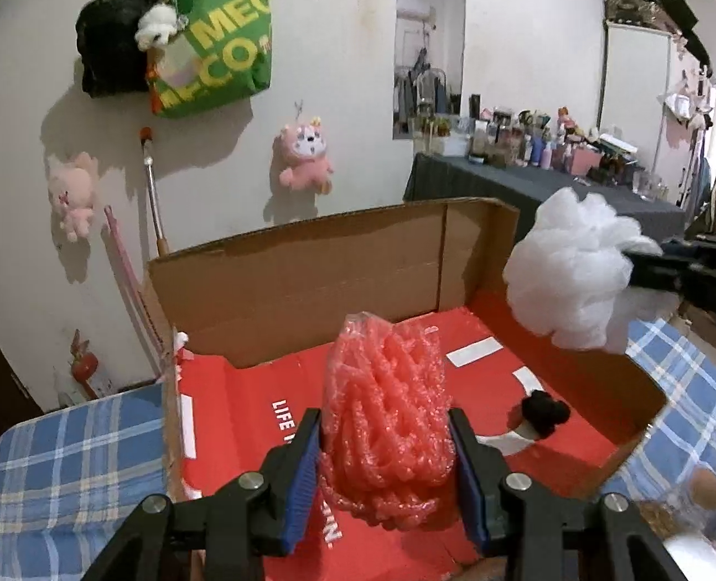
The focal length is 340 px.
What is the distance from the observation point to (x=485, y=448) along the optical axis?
84mm

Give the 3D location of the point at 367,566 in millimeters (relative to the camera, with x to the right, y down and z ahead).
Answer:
(2, 176, 165)

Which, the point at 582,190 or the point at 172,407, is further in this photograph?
the point at 582,190

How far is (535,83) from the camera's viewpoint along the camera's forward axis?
120.2cm

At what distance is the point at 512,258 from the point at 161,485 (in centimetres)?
30.7

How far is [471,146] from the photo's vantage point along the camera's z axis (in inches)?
44.43

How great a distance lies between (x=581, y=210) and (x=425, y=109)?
117.0cm

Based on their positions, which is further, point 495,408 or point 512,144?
point 512,144

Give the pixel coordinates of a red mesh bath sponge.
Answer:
[388,417]

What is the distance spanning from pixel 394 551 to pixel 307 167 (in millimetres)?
1008

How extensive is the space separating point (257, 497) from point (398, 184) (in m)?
1.276

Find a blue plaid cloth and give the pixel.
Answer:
(61, 473)

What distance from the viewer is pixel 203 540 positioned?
58mm

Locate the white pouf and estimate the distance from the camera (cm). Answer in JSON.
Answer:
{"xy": [572, 275], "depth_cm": 13.3}

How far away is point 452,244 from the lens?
354 millimetres

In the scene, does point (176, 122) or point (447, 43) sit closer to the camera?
point (176, 122)

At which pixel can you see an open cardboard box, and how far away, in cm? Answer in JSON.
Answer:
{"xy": [327, 275], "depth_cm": 31.6}

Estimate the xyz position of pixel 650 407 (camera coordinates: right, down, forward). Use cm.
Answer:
(24.8, 9.1, 19.6)

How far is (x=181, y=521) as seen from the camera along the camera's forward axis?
60 mm

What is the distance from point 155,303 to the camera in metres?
0.245

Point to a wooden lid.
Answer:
(704,483)

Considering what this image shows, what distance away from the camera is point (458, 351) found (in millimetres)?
342
